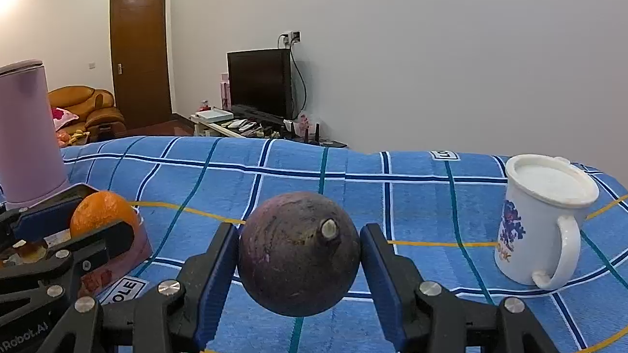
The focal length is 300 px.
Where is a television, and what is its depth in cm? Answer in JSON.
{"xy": [260, 76], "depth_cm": 197.2}
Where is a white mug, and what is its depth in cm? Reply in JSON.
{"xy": [551, 194], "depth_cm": 16.6}
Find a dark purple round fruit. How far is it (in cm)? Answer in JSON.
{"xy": [300, 248], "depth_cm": 9.7}
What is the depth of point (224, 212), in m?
0.327
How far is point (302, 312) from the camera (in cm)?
10.1
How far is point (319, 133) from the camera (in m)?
1.800
